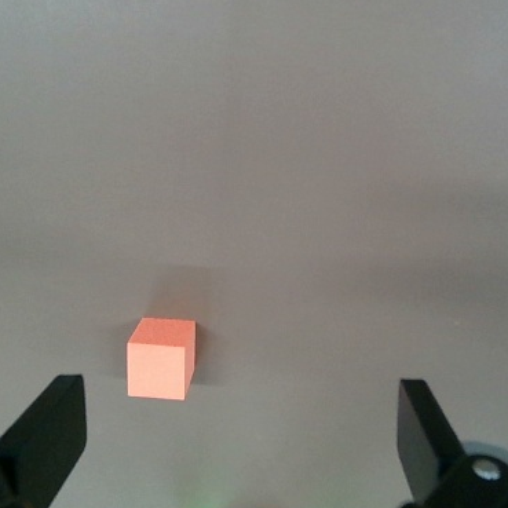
(1) Distance, please: fingertips to the orange block.
Solution: 415 mm
